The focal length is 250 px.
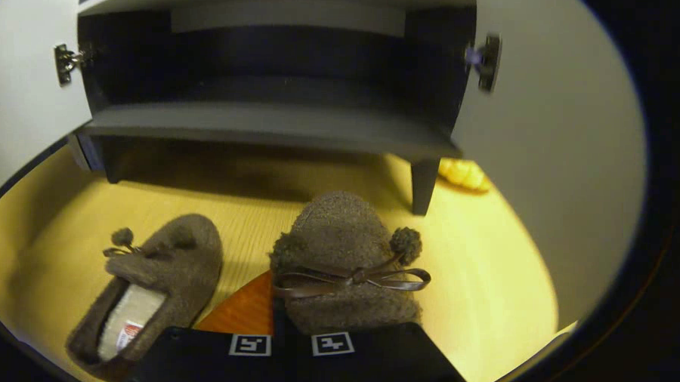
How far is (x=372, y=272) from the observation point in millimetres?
125

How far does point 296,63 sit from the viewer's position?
0.375 meters

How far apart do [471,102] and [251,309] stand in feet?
0.784

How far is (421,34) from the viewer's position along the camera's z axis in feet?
0.907

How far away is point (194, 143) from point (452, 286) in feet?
1.504

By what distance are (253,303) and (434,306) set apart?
0.618 ft

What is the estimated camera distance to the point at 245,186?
12.07 inches

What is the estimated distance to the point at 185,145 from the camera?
1.158ft

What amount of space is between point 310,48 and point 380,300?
434mm

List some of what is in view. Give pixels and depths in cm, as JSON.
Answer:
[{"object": "open cabinet", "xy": [277, 121], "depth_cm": 21.3}]

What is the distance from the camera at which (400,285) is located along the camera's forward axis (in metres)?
0.116

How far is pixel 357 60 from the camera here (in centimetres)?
38.0

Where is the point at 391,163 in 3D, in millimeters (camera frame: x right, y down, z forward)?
(86, -49, 387)

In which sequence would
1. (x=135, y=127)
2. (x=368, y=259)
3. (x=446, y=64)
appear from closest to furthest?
1. (x=368, y=259)
2. (x=135, y=127)
3. (x=446, y=64)

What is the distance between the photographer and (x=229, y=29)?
12.29 inches

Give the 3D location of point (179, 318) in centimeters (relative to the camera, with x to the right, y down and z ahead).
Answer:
(-10.7, 11.3, 12.4)

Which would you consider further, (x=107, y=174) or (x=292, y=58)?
(x=292, y=58)

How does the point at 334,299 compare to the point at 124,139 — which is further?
the point at 124,139
